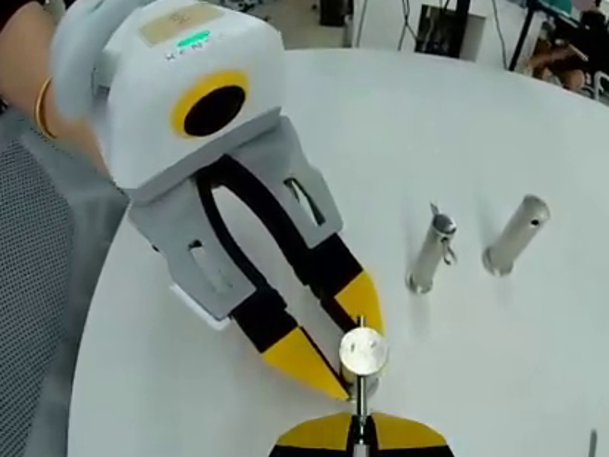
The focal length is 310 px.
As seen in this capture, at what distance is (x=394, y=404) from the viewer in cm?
15.1

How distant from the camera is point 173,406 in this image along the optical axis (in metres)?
0.16

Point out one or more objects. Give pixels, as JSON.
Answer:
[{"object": "thin cotter pin", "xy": [360, 395]}]

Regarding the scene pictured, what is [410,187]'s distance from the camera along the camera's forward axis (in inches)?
9.94

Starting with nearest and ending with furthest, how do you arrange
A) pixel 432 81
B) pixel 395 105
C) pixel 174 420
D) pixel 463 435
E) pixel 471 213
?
1. pixel 463 435
2. pixel 174 420
3. pixel 471 213
4. pixel 395 105
5. pixel 432 81

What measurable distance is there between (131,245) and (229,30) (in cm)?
22.0

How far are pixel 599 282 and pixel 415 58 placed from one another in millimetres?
430

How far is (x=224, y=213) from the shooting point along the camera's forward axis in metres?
0.25

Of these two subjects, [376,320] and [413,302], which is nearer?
[376,320]

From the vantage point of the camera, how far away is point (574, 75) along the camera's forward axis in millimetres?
1260

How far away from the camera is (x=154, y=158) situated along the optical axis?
0.09 m

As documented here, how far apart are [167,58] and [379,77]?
38.7 centimetres

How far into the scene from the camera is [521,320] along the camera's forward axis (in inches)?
6.72

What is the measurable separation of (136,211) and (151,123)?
0.05 metres

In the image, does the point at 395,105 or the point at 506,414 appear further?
the point at 395,105

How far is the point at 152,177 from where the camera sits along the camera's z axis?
0.309 ft

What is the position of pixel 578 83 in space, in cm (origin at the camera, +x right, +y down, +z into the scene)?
(166.9, -104.8, 126.6)

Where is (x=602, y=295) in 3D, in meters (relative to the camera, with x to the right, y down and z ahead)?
(0.250, 0.046, 0.171)
